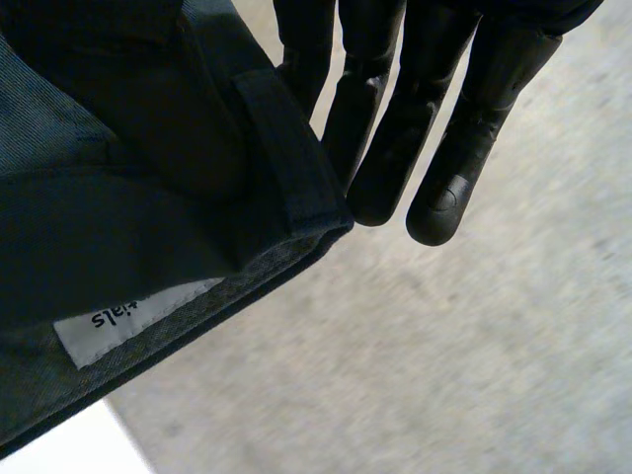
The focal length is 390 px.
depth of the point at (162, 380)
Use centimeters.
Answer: 71.2 centimeters.
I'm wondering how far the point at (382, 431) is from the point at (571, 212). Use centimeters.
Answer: 48.5 centimeters.
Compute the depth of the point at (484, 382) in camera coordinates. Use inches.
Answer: 25.0 inches.
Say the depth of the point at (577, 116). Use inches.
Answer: 26.2 inches.
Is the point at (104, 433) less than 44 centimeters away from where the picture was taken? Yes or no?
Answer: No.
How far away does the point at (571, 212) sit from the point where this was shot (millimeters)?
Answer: 651 millimeters.
